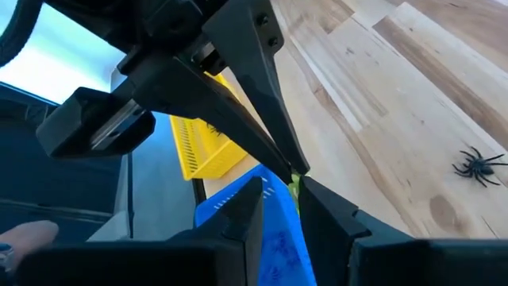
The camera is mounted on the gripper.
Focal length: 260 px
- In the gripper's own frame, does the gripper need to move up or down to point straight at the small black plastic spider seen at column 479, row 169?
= down
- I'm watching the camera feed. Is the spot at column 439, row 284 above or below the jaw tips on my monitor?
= below
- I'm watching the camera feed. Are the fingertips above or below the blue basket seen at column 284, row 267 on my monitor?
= above
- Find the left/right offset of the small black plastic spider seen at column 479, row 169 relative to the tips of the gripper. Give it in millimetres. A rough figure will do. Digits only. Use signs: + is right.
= 169
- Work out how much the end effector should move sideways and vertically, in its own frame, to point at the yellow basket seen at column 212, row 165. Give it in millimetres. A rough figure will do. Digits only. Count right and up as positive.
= [-71, -90]
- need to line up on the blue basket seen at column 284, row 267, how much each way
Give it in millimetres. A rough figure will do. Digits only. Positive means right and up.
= [17, -167]
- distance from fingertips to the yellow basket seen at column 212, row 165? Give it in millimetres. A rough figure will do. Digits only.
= 238
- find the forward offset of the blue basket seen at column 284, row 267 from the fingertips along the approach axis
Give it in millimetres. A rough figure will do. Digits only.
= 116
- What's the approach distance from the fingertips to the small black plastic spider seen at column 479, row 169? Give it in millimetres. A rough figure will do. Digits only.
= 92
